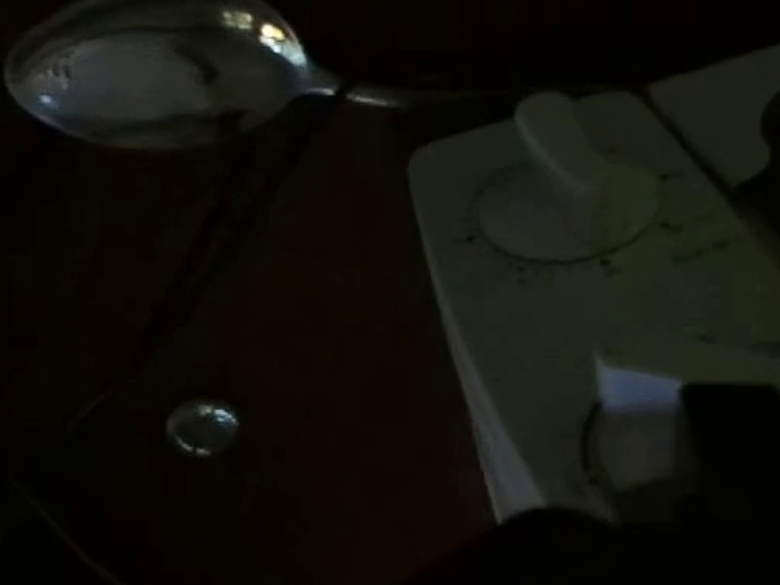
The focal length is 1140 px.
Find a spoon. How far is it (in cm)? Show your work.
Location: (168, 61)
Opposite edges: (18, 101), (293, 33)
Apparent span = sqrt((293 - 18)^2 + (101 - 33)^2) = 283 px
Real span ≈ 6.0 cm
Depth = focal length * real span / apparent span = 1140 * 6.0 / 283 = 24.2 cm
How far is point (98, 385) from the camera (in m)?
0.313
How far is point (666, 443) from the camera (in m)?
0.186
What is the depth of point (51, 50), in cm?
23.3
